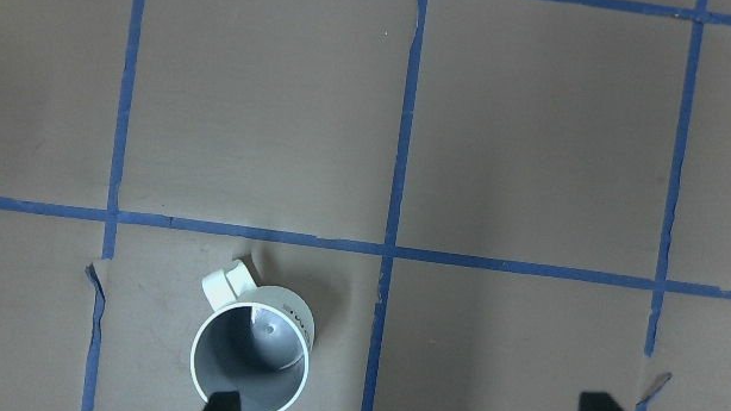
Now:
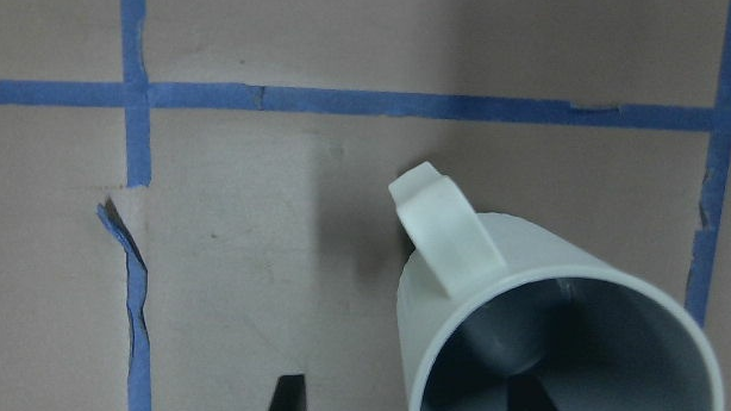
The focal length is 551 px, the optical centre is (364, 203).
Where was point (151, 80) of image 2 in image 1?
[120, 210]
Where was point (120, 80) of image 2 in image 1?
[105, 208]
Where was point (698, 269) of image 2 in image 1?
[377, 323]
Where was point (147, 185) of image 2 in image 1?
[111, 259]
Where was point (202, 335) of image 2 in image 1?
[128, 336]
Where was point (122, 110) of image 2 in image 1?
[103, 222]
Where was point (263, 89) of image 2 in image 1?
[172, 218]
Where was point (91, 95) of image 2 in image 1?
[90, 214]
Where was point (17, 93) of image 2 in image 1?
[55, 210]
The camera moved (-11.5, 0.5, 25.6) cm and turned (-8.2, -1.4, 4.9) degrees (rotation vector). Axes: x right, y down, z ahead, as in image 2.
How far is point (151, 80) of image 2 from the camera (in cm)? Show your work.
In image 1: (120, 210)
Lens distortion: small
Without the rotation = (120, 210) rotated by (8.2, 1.4, -4.9) degrees = (133, 151)
Parallax in y = 151 − 80 = 71 px
Pixels from centre = 151 − 203 = -52 px
Depth = (focal length × move down − pixels from centre × move ahead) ÷ parallax = (551 × 0.5 − (-52) × 25.6) ÷ 71 = (275.5 − (-1331.2)) ÷ 71 = 1606.7 ÷ 71 = 22.6 cm
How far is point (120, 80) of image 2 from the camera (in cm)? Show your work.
In image 1: (105, 208)
Lens distortion: small
Without the rotation = (105, 208) rotated by (8.2, 1.4, -4.9) degrees = (118, 151)
Parallax in y = 151 − 80 = 71 px
Pixels from centre = 151 − 203 = -52 px
Depth = (focal length × move down − pixels from centre × move ahead) ÷ parallax = (551 × 0.5 − (-52) × 25.6) ÷ 71 = (275.5 − (-1331.2)) ÷ 71 = 1606.7 ÷ 71 = 22.6 cm
